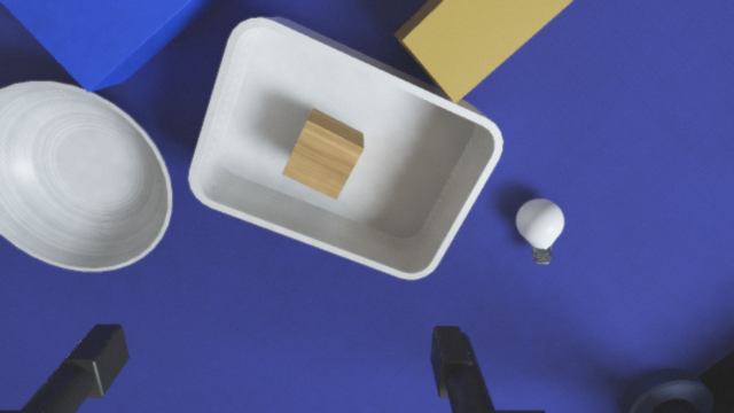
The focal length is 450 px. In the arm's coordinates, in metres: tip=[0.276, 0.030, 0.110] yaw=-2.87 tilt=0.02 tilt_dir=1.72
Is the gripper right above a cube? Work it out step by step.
Cube: pixel (325, 154)
Going straight down, the gripper lands at: (320, 172)
Offset right in the picture ~ 0.004 m
Offset up in the picture ~ 0.014 m
Picture right, in the arm's axes = (cos(yaw), sin(yaw)) = (cos(-2.87), sin(-2.87)) = (-0.963, -0.268)
Picture up, in the arm's axes = (-sin(yaw), cos(yaw)) = (0.268, -0.963)
Move = offset right * picture right + offset up * picture up = 0.004 * (-0.963, -0.268) + 0.014 * (0.268, -0.963) = (0.000, -0.015) m
Goal = tip + move = (0.276, 0.030) + (0.000, -0.015) = (0.276, 0.015) m
Distance to move = sqrt(0.000**2 + (-0.015)**2) = 0.015 m
Lined up (within 0.02 m)? 0.015 < 0.02, so yes
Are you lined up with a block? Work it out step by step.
Block: pixel (471, 37)
Going straight down, the gripper lands at: (320, 172)
Offset right in the picture ~ 0.097 m
Offset up in the picture ~ 0.098 m
Picture right, in the arm's axes = (cos(yaw), sin(yaw)) = (cos(-2.87), sin(-2.87)) = (-0.963, -0.268)
Picture up, in the arm's axes = (-sin(yaw), cos(yaw)) = (0.268, -0.963)
Move = offset right * picture right + offset up * picture up = 0.097 * (-0.963, -0.268) + 0.098 * (0.268, -0.963) = (-0.067, -0.120) m
Goal = tip + move = (0.276, 0.030) + (-0.067, -0.120) = (0.209, -0.090) m
Distance to move = sqrt((-0.067)**2 + (-0.120)**2) = 0.137 m
Lined up (within 0.02 m)? 0.137 >= 0.02, so no
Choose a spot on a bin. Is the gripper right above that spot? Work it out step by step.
Bin: pixel (393, 172)
Going straight down, the gripper lands at: (320, 172)
Offset right in the picture ~ 0.059 m
Offset up in the picture ~ -0.015 m
Picture right, in the arm's axes = (cos(yaw), sin(yaw)) = (cos(-2.87), sin(-2.87)) = (-0.963, -0.268)
Picture up, in the arm's axes = (-sin(yaw), cos(yaw)) = (0.268, -0.963)
Move = offset right * picture right + offset up * picture up = 0.059 * (-0.963, -0.268) + (-0.015) * (0.268, -0.963) = (-0.061, -0.001) m
Goal = tip + move = (0.276, 0.030) + (-0.061, -0.001) = (0.215, 0.029) m
Distance to move = sqrt((-0.061)**2 + (-0.001)**2) = 0.061 m
Lined up (within 0.02 m)? 0.061 >= 0.02, so no
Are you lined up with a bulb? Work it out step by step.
Bulb: pixel (540, 227)
Going straight down, the gripper lands at: (320, 172)
Offset right in the picture ~ 0.179 m
Offset up in the picture ~ -0.050 m
Picture right, in the arm's axes = (cos(yaw), sin(yaw)) = (cos(-2.87), sin(-2.87)) = (-0.963, -0.268)
Picture up, in the arm's axes = (-sin(yaw), cos(yaw)) = (0.268, -0.963)
Move = offset right * picture right + offset up * picture up = 0.179 * (-0.963, -0.268) + (-0.050) * (0.268, -0.963) = (-0.186, 0.000) m
Goal = tip + move = (0.276, 0.030) + (-0.186, 0.000) = (0.090, 0.030) m
Distance to move = sqrt((-0.186)**2 + 0.000**2) = 0.186 m
Lined up (within 0.02 m)? 0.186 >= 0.02, so no
